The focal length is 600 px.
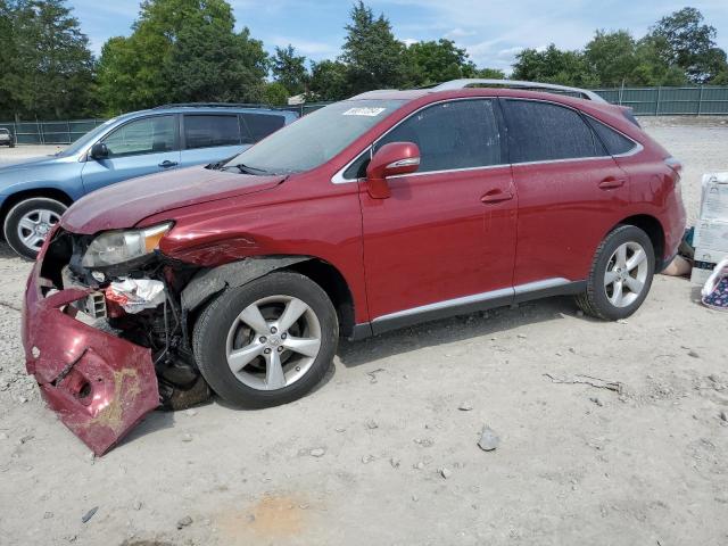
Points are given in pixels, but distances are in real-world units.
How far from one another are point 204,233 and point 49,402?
1217 millimetres

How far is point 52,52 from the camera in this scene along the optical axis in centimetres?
6166

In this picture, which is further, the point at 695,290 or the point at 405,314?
the point at 695,290

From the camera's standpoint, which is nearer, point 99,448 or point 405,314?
point 99,448

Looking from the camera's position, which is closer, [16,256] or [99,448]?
[99,448]

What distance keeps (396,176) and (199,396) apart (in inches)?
69.2

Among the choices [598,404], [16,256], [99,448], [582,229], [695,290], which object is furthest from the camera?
[16,256]

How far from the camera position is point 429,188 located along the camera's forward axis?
3789 mm

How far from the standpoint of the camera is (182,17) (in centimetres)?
6047

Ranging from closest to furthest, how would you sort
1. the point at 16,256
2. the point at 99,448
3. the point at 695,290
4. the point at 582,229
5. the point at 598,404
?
the point at 99,448, the point at 598,404, the point at 582,229, the point at 695,290, the point at 16,256

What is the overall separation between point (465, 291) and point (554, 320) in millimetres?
1285

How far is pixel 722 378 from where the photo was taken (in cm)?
387

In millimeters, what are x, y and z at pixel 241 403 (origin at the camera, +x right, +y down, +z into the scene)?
(-684, 729, 3369)

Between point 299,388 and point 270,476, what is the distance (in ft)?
2.27

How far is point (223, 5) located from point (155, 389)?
224ft

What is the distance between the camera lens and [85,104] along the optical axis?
64.6 m

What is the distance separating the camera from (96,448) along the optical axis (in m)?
3.00

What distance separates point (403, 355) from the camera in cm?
425

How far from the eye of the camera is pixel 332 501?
2.71 metres

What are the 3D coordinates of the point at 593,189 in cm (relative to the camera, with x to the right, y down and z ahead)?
(169, -62, 443)

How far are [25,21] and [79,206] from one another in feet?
234

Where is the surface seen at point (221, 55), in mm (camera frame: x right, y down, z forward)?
(-11943, -18224, 50375)

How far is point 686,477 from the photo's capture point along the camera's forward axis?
2.87 meters
